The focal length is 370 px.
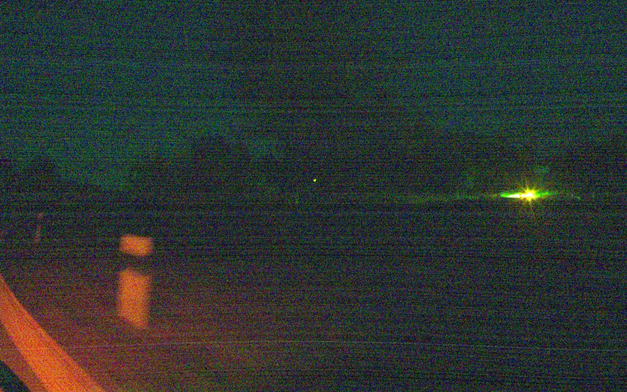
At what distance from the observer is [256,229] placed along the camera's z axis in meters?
15.0

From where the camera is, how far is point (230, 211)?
1239 cm

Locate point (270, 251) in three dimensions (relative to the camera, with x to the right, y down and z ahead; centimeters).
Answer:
(-154, 191, 1307)

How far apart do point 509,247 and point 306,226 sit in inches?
308

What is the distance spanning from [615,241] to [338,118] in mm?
12325

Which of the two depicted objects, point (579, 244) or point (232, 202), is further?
point (579, 244)

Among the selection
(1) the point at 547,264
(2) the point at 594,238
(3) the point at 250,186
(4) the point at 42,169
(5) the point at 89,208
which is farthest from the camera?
(4) the point at 42,169

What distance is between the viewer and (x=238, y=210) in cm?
1400

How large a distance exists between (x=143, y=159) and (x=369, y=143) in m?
41.1

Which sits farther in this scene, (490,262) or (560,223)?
(560,223)

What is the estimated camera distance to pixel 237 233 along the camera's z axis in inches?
512

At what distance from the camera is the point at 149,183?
43.7m

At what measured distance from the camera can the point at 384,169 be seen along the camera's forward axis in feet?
43.8

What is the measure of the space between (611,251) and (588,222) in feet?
50.7

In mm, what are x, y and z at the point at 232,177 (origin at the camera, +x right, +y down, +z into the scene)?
(-2838, -628, 12658)

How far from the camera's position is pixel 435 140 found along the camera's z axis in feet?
46.0

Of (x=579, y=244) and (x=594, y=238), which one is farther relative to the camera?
(x=594, y=238)

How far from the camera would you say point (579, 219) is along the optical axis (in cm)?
2788

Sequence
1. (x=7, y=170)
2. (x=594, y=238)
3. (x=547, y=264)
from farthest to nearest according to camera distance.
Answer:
1. (x=7, y=170)
2. (x=594, y=238)
3. (x=547, y=264)

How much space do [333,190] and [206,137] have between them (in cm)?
4416

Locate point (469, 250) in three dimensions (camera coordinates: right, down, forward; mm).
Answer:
(5763, 1951, 13865)

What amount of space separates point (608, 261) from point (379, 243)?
835 cm

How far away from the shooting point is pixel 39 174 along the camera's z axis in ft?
171
